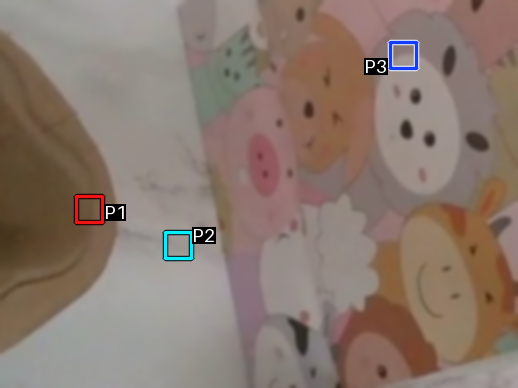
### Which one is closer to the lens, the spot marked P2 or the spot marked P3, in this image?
The spot marked P3.

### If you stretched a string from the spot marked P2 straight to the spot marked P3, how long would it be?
141 millimetres.

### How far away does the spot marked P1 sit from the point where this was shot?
266 millimetres.

